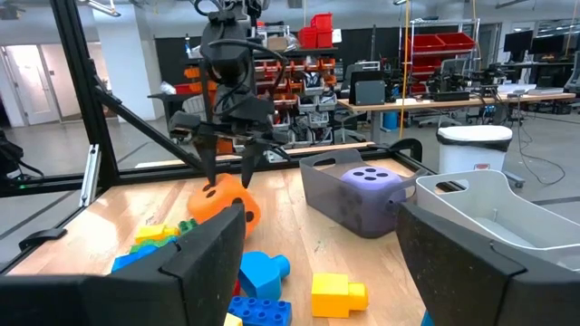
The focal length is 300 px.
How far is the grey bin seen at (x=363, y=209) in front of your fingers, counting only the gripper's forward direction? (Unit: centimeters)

In the pointing direction, the distance still to close between the jaws and the grey bin seen at (x=363, y=209) is 27.9 cm.

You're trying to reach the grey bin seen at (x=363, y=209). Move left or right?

The grey bin seen at (x=363, y=209) is positioned to the gripper's right.

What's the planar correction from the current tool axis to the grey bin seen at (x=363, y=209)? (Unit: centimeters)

To line the gripper up with the grey bin seen at (x=363, y=209) in its own frame, it should move 9.3 cm right and 15.3 cm down.

